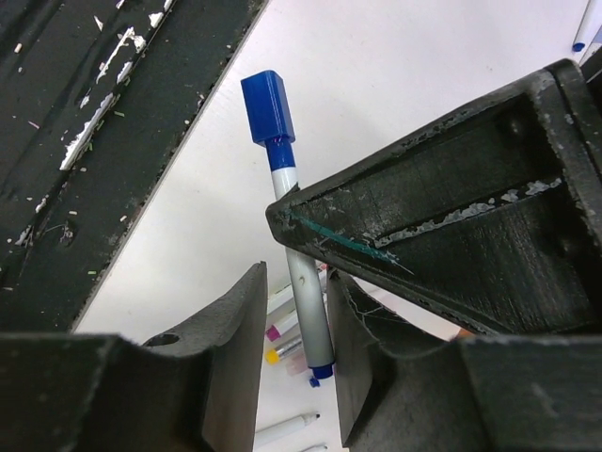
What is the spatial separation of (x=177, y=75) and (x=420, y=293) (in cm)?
18.9

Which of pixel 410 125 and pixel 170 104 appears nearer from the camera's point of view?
pixel 170 104

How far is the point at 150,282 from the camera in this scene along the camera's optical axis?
0.223 meters

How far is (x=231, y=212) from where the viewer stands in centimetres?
23.9

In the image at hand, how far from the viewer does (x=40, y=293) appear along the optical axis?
210 millimetres

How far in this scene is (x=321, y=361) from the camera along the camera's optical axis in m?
0.117

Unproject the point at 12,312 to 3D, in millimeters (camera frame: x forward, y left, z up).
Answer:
(206, 163, -48)

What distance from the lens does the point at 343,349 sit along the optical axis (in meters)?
0.096

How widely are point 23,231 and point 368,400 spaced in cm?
20.1

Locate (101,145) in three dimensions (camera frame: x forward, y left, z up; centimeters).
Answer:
(20.8, 11.4, 4.7)

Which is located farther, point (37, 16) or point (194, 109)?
point (194, 109)

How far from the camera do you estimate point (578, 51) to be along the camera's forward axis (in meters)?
0.372

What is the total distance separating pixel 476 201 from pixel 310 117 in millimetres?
181

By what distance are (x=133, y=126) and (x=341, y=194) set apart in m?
0.157

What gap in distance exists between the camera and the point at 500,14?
1.050ft

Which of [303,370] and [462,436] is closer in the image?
[462,436]

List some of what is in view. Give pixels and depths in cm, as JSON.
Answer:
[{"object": "grey barrel", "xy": [303, 297], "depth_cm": 11.9}]

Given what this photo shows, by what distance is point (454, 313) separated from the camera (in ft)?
0.313
